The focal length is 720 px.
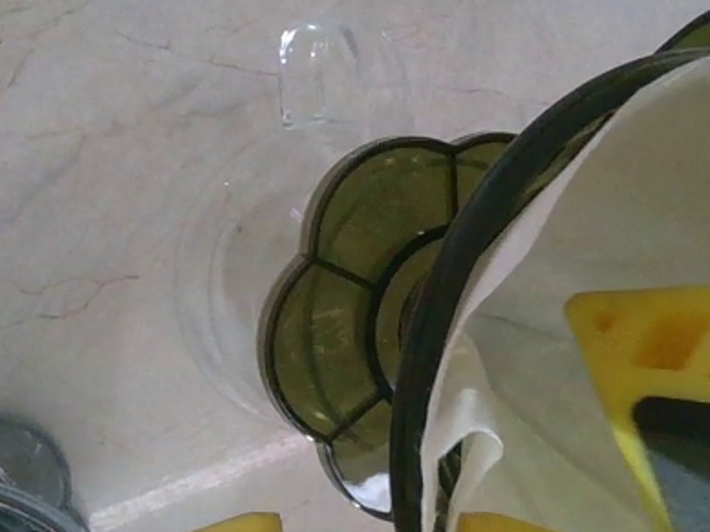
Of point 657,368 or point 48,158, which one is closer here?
point 657,368

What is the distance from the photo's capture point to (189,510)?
9.96 inches

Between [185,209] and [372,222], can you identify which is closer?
[372,222]

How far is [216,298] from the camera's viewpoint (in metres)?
0.250

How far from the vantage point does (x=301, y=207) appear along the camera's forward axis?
0.852 ft

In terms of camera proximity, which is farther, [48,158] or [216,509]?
[216,509]

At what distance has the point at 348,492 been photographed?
0.164 m

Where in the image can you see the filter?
(705, 189)

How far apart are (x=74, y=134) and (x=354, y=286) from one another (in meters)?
0.119

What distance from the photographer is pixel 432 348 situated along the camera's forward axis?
89 millimetres

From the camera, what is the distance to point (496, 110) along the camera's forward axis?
289 millimetres

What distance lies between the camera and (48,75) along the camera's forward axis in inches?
8.77

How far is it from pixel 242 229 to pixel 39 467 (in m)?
0.100

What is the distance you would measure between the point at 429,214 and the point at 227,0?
124 millimetres

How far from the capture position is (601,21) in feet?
1.004

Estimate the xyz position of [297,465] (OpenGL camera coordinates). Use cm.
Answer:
(-2.2, -7.5, -26.8)

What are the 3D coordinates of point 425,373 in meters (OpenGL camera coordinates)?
(0.009, -0.014, -0.090)

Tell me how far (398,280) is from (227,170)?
105 mm
